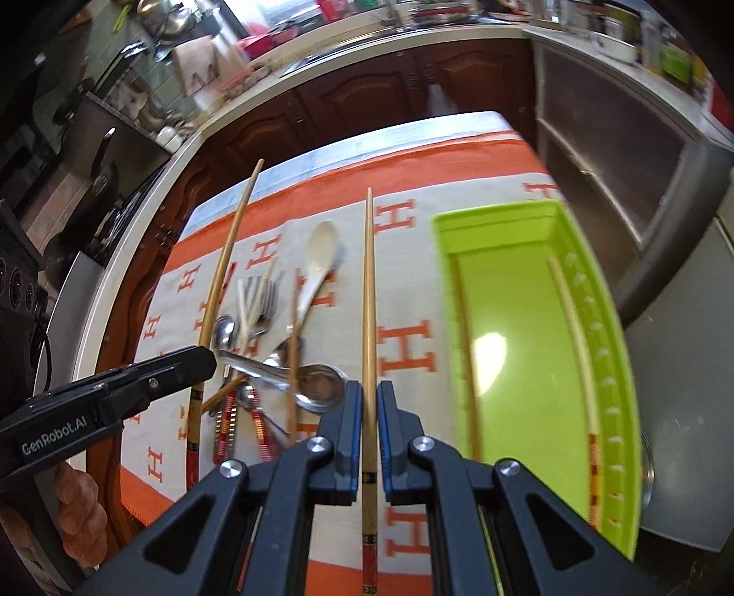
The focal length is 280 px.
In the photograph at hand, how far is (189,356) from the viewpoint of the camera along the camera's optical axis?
123mm

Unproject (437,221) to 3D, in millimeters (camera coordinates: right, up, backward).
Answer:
(56, 77, -215)

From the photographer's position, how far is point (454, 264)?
9.37 inches

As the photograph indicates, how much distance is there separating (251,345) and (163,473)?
0.756ft

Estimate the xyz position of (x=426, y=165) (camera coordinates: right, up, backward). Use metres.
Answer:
(0.075, 0.192, -0.317)

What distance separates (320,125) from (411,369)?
84.7cm

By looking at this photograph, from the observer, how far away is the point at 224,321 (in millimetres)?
311

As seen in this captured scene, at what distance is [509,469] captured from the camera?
6.4 cm

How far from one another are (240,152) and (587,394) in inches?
42.16

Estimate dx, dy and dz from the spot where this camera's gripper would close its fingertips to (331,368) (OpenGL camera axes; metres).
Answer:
(-0.032, -0.008, -0.104)

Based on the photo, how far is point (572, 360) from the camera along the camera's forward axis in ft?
0.556

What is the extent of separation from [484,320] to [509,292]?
0.112ft

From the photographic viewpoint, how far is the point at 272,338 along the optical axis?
0.910ft

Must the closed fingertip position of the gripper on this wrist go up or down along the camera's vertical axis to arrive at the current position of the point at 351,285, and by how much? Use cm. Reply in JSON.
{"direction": "up", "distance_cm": 6.6}

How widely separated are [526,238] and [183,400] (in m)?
0.424

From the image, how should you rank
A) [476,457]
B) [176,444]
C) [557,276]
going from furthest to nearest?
[176,444] > [557,276] > [476,457]

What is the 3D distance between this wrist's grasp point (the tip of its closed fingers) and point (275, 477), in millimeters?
71

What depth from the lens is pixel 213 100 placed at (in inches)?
30.00

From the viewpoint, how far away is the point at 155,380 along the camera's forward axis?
0.331 feet

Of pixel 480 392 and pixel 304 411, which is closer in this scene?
pixel 480 392

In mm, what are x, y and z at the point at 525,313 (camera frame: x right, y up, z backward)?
(125, 2, -200)

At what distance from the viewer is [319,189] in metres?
0.366

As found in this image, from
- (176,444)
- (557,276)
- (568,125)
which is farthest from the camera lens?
(568,125)

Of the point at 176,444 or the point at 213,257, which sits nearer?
the point at 176,444

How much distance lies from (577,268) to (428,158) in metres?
0.242

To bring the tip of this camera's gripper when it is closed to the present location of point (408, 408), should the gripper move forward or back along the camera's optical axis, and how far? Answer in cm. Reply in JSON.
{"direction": "forward", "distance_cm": 7.4}

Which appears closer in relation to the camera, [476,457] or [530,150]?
[476,457]
